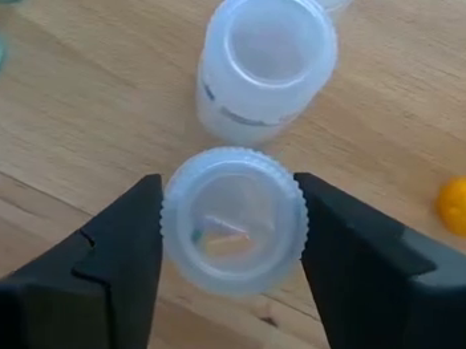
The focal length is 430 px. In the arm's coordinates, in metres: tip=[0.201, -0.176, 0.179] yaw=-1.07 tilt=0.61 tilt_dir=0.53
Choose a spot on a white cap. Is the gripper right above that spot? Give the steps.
White cap: pixel (233, 194)
Spot straight below the gripper: (234, 191)
Gap right in the picture ≈ -0.001 m
Gap up in the picture ≈ -0.003 m
Picture right, in the arm's axes = (cos(yaw), sin(yaw)) = (cos(-1.07), sin(-1.07)) = (0.480, -0.877)
Picture up, in the arm's axes = (-sin(yaw), cos(yaw)) = (0.877, 0.480)
Move = gap right * picture right + gap up * picture up = -0.001 * (0.480, -0.877) + (-0.003) * (0.877, 0.480) = (-0.003, -0.001) m
New position = tip + move = (0.201, -0.176) + (-0.003, -0.001) = (0.198, -0.177) m
Length of the move = sqrt((-0.003)^2 + (-0.001)^2) = 0.003 m
Lined up (within 0.02 m)? 0.003 < 0.02, so yes
